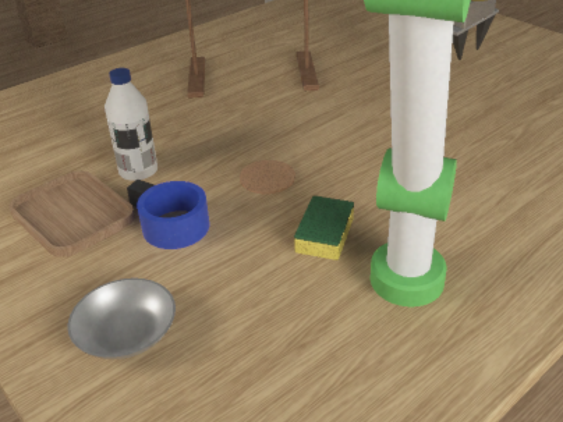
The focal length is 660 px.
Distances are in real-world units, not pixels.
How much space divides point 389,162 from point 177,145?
0.496m

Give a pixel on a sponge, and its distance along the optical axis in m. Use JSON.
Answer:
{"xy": [324, 227], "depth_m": 0.894}

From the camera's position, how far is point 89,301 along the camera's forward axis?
0.813 metres

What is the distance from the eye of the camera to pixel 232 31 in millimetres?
1505

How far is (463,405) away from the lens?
2.311 ft

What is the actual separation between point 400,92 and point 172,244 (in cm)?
43.2

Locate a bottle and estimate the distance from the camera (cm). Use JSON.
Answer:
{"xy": [130, 127], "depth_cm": 99.2}

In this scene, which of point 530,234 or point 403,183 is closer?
point 403,183

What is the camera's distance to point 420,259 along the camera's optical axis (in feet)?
2.599

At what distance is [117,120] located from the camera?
3.231ft

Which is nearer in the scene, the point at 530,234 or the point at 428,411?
the point at 428,411

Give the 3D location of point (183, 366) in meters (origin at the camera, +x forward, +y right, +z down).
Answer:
(0.761, -0.110, 0.175)

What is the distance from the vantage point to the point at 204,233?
3.068ft

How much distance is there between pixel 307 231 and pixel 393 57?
35.6cm

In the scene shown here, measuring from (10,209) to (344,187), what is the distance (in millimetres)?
494

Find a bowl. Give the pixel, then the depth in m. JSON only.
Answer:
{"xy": [121, 318], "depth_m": 0.817}

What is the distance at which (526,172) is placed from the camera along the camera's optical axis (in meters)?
1.031

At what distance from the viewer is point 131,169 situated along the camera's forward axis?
1038mm

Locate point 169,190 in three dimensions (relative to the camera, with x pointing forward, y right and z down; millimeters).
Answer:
(960, -161, -31)

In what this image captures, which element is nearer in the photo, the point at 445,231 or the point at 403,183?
the point at 403,183
